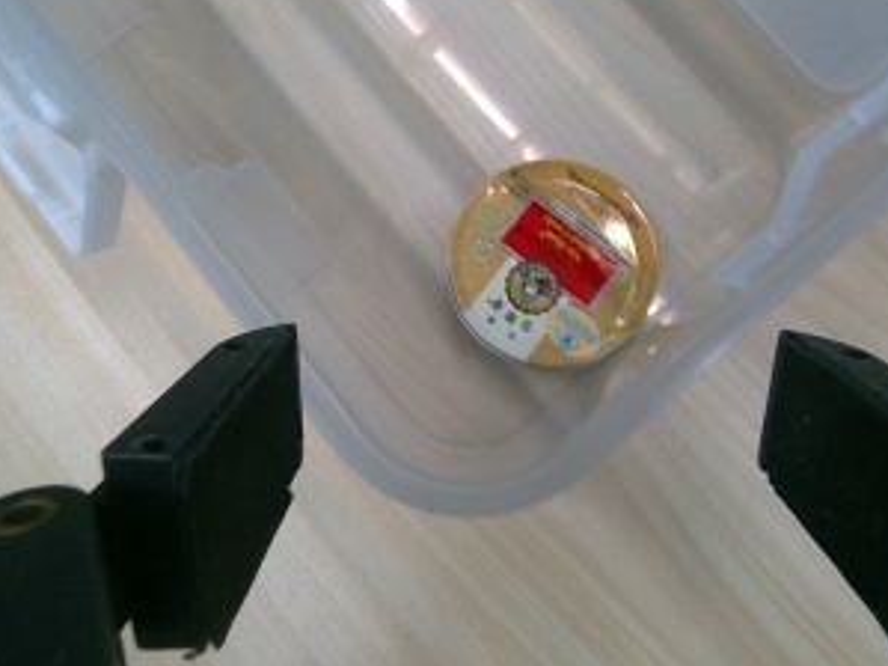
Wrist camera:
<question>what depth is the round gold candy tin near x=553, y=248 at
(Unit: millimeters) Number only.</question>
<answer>214</answer>
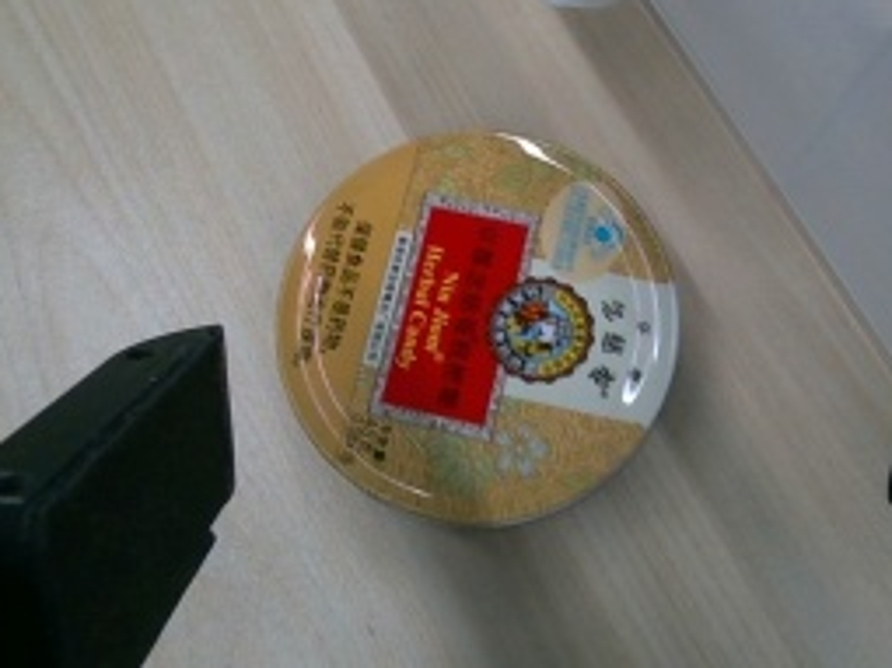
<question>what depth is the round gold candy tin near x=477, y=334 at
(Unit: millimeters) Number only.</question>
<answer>130</answer>
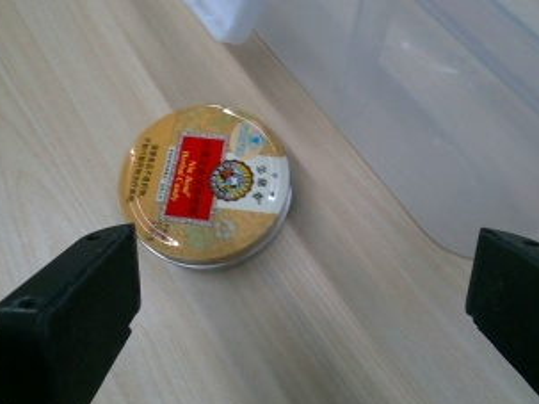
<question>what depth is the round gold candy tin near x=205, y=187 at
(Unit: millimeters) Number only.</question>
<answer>154</answer>
